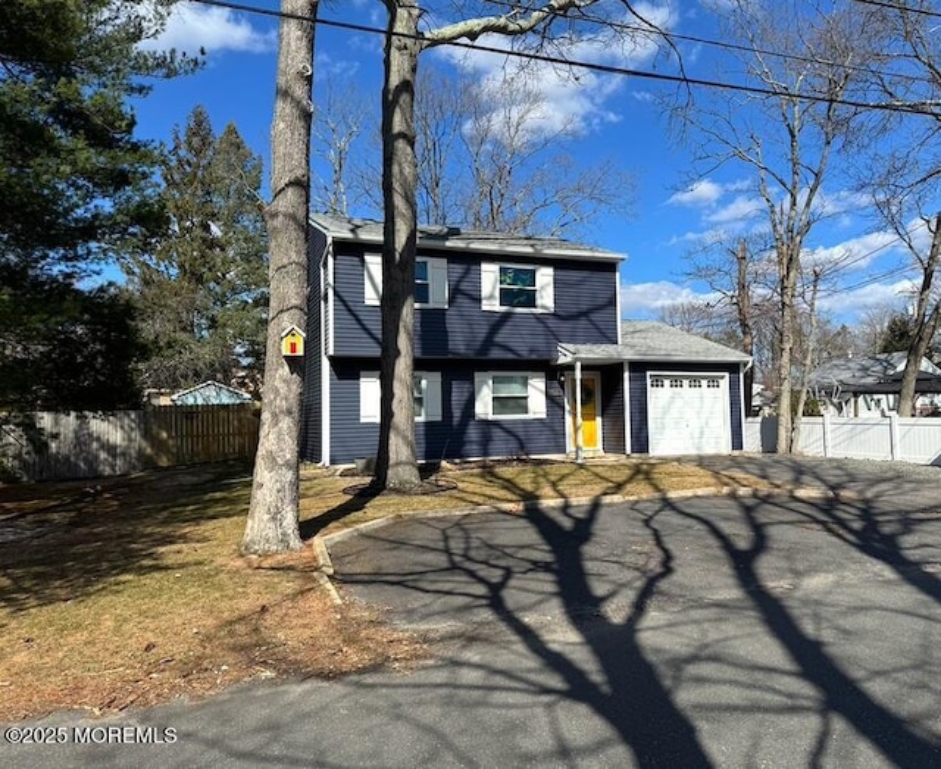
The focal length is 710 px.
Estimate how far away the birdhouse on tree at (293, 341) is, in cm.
776.6
